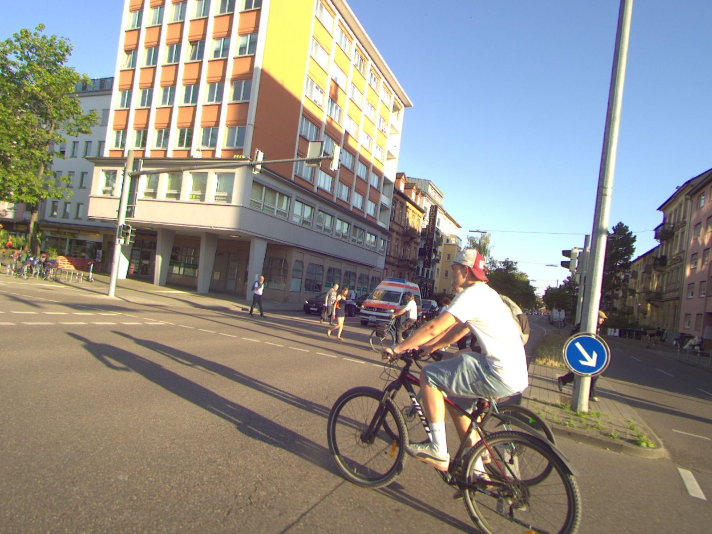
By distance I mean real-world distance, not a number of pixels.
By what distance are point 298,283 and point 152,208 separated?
1124 centimetres

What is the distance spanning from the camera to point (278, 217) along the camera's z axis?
2954cm

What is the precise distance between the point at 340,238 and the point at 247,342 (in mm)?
28731

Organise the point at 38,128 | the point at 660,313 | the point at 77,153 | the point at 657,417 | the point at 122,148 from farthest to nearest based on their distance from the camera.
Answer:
1. the point at 660,313
2. the point at 77,153
3. the point at 122,148
4. the point at 38,128
5. the point at 657,417

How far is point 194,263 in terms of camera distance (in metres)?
37.1

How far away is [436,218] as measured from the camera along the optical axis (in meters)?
69.7

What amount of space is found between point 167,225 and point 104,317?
1830 centimetres

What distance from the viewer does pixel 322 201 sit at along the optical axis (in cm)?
3465

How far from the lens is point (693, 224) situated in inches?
1775

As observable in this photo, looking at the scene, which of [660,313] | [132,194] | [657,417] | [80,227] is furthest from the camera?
[660,313]

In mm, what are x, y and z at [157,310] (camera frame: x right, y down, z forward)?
(-6976, 1486, 15300)

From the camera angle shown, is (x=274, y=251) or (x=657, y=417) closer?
(x=657, y=417)

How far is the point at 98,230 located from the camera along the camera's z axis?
40.6 meters

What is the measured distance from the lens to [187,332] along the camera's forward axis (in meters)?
10.5

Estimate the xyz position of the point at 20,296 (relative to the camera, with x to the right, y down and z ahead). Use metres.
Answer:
(-10.97, 0.93, 14.21)

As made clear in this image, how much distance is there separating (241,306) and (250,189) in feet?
23.6

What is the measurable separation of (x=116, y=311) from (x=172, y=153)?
18.8 metres

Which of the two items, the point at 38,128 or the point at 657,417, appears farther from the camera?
the point at 38,128

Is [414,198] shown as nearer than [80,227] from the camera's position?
No

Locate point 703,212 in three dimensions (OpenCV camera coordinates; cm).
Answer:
(3320, -507, 4255)

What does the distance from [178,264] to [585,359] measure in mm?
34943

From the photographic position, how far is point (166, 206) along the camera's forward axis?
28315mm

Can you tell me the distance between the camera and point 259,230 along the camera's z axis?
91.0 ft
